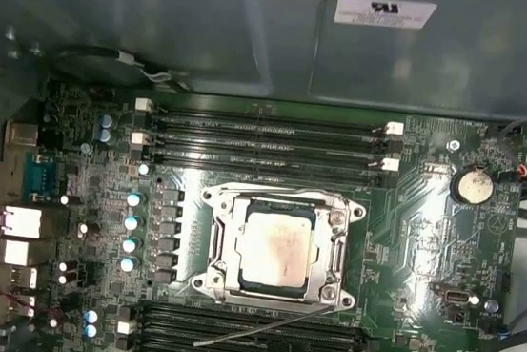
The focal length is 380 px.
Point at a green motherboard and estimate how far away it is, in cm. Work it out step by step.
Pixel: (429, 253)
Endpoints: (58, 261), (506, 295)
Apparent size = sqrt((506 - 58)^2 + (295 - 261)^2) = 449 px
Real size: about 28.7 cm
Depth = focal length * real size / apparent size = 380 * 28.7 / 449 = 24.3 cm
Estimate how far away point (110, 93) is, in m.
0.241
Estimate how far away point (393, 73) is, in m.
0.175
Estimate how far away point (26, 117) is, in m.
0.233
